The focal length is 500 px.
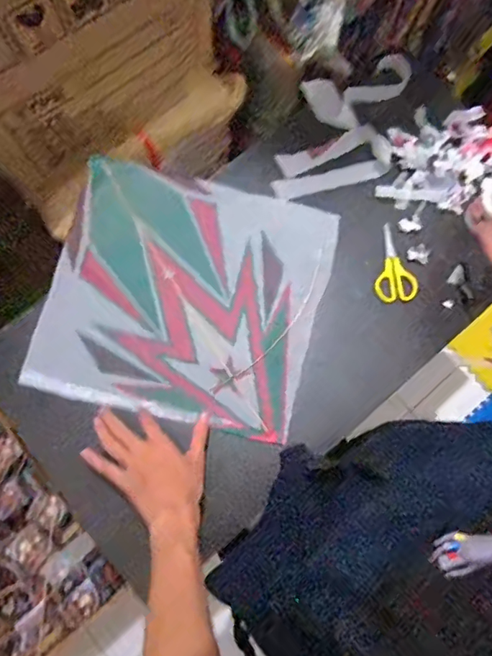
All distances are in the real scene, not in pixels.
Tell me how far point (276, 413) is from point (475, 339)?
0.956 metres

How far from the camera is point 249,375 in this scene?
0.657 m

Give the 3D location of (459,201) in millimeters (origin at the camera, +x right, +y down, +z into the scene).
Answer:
(310, -183, 717)

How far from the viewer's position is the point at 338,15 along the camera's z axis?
74.8 centimetres

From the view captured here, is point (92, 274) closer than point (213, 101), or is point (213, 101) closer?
point (92, 274)

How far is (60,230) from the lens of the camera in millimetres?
828

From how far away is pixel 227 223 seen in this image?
0.699 m

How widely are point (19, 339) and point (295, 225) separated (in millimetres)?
478

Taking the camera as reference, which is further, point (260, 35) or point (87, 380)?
point (260, 35)

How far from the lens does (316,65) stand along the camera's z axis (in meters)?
0.811

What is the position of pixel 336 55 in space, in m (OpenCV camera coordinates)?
(0.145, -0.434, 0.788)

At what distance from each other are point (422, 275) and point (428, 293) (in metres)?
0.026

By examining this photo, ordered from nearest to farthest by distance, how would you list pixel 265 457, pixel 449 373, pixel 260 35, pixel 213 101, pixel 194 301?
pixel 265 457
pixel 194 301
pixel 260 35
pixel 213 101
pixel 449 373

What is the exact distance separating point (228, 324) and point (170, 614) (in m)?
0.366

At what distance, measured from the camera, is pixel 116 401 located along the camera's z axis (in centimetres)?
63.4

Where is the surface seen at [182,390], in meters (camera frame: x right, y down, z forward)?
(-0.083, 0.081, 0.647)

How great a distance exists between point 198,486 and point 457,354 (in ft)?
3.584

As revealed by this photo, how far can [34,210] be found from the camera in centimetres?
80.3

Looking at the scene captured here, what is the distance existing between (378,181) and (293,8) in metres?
0.298

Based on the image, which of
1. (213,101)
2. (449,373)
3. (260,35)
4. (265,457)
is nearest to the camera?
(265,457)

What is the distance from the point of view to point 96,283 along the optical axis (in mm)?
673

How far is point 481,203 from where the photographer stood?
0.661 metres

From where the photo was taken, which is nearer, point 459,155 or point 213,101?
point 459,155
